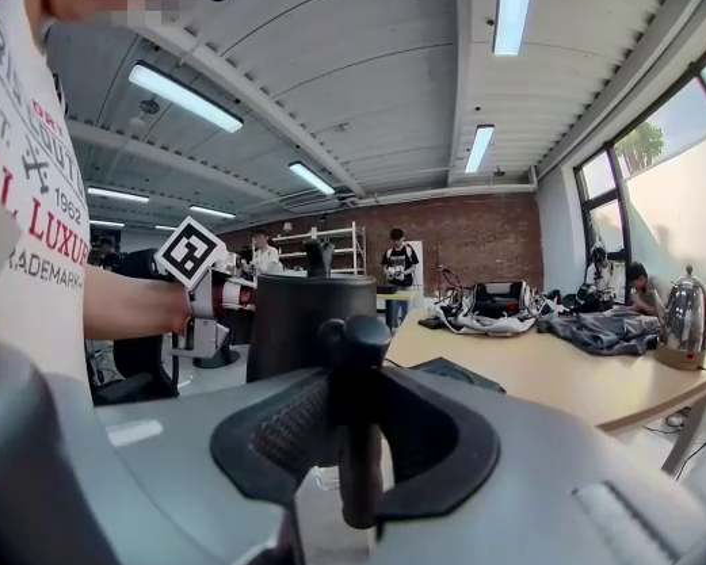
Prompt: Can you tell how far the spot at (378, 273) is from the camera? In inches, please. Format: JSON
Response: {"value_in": 172.4}

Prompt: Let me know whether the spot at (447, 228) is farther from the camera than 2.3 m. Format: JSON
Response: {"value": true}

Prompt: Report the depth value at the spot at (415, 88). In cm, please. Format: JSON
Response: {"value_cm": 151.9}

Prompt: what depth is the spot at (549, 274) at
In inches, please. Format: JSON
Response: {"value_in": 113.3}

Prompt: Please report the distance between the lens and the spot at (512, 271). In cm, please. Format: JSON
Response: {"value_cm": 336.5}

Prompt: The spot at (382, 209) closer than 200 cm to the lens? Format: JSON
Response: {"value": false}

